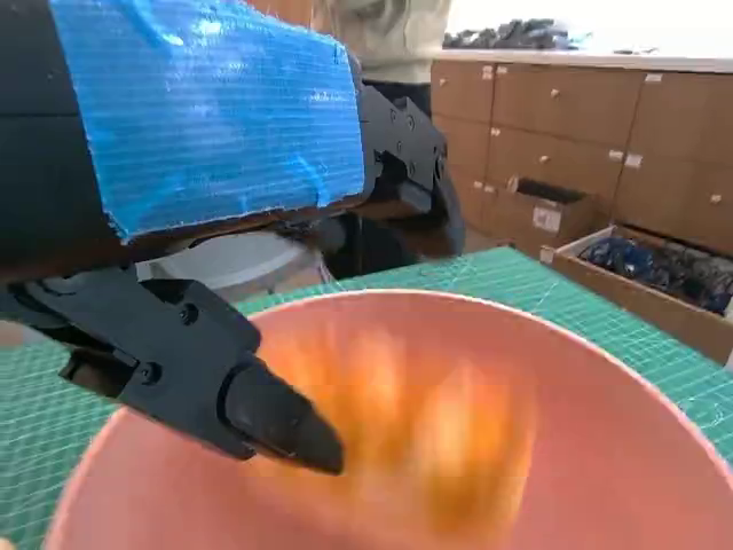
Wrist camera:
quick check: the bowl at (x=596, y=379) or the point at (x=565, y=207) closer to cam?
A: the bowl at (x=596, y=379) B: the point at (x=565, y=207)
A
From the camera, how far is the point at (x=647, y=389)?
A: 0.31 meters B: 0.95 meters C: 0.54 meters D: 0.18 meters
D
What's the depth to the point at (x=665, y=118)?
A: 1.43 meters B: 2.72 meters
A
Depth check: which is nearer the camera, the point at (x=156, y=526) or the point at (x=486, y=212)?
A: the point at (x=156, y=526) B: the point at (x=486, y=212)
A
How do the point at (x=603, y=253) and the point at (x=499, y=232) compare, which is closer to the camera?
A: the point at (x=603, y=253) B: the point at (x=499, y=232)
A
Between the point at (x=603, y=253) and the bowl at (x=596, y=379), how far is it?
A: 1.50 meters B: 3.21 meters
A
